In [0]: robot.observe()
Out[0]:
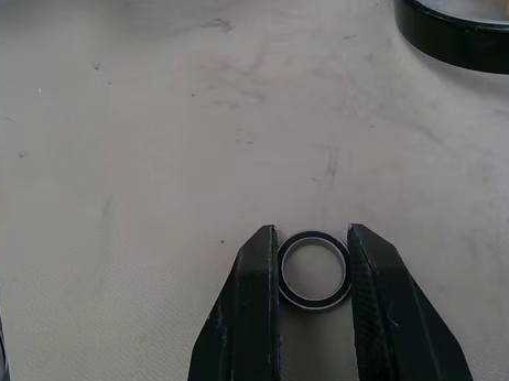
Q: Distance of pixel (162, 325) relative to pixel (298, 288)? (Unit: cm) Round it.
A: about 3 cm
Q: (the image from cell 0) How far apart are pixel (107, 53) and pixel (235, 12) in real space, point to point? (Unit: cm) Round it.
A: about 5 cm
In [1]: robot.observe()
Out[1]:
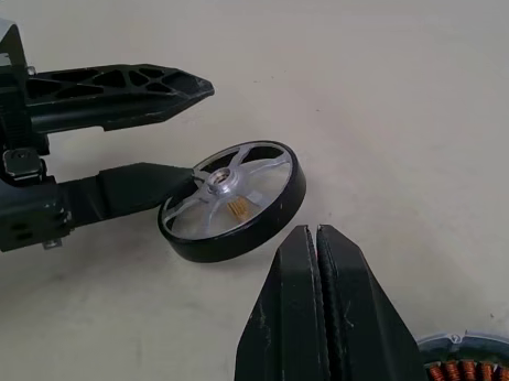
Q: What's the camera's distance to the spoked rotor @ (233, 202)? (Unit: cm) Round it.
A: about 22 cm
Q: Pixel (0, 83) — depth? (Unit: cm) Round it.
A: about 17 cm
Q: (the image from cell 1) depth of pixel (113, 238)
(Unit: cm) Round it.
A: about 25 cm
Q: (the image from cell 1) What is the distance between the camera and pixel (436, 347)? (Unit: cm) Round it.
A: about 16 cm
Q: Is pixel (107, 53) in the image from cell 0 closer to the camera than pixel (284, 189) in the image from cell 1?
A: yes
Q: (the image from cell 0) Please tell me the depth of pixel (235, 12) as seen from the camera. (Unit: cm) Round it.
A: about 16 cm
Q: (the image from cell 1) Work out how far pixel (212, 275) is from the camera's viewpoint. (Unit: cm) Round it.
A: about 22 cm
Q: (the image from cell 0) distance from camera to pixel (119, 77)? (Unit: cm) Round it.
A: about 15 cm
